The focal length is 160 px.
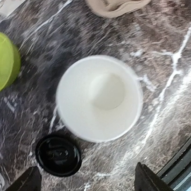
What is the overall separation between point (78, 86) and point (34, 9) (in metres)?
0.222

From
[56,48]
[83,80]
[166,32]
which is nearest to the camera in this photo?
[83,80]

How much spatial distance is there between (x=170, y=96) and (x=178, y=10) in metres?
0.153

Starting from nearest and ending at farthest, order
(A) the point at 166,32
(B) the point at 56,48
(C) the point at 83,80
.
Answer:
1. (C) the point at 83,80
2. (A) the point at 166,32
3. (B) the point at 56,48

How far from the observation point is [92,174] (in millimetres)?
288

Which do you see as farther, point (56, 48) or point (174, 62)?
point (56, 48)

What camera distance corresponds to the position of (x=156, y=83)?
0.253m

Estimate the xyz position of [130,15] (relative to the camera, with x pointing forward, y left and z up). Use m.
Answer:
(0.247, -0.063, 0.136)

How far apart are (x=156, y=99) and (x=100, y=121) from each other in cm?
13.4

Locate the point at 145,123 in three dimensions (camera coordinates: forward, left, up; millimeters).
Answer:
(262, -85, -47)

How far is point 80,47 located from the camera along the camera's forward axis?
10.49 inches

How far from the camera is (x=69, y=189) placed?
0.301m

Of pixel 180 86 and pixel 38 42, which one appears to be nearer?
pixel 180 86

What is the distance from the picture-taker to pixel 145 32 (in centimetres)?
24.7

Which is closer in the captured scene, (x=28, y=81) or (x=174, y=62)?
(x=174, y=62)

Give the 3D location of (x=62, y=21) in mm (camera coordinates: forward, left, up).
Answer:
(266, 58, 134)

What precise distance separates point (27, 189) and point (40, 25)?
0.285m

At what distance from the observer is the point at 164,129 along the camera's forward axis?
0.845 feet

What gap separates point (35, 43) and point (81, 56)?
9.7cm

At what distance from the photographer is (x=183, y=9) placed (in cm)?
22.9

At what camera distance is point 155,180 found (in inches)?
2.77

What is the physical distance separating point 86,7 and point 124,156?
10.88 inches

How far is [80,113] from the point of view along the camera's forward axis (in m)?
0.165
